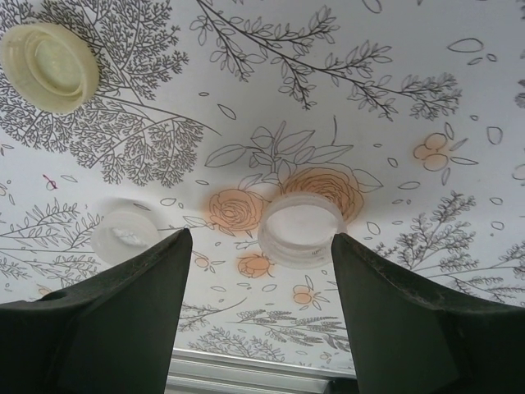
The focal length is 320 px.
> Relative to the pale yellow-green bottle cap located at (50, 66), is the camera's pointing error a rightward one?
Yes.
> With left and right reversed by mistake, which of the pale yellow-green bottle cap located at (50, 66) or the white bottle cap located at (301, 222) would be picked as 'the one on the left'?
The white bottle cap.
